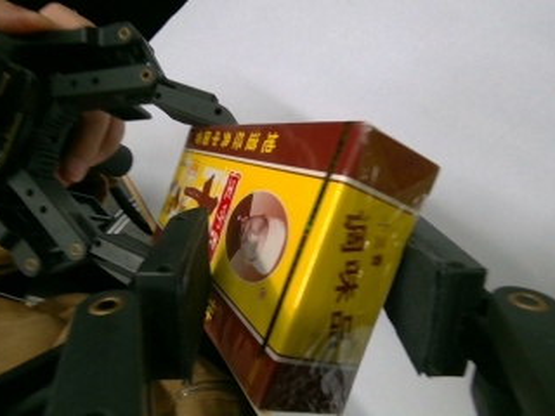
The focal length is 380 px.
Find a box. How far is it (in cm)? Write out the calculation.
Pixel: (313, 189)
Endpoints: (229, 363), (325, 121)
Size in the image = sqrt((325 - 229)**2 + (363 - 121)**2) = 260 px
Physical size ~ 6.2 cm
Depth = focal length * physical size / size in the image = 380 * 6.2 / 260 = 9.1 cm
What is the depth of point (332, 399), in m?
0.093
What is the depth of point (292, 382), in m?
0.088
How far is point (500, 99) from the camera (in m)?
0.251
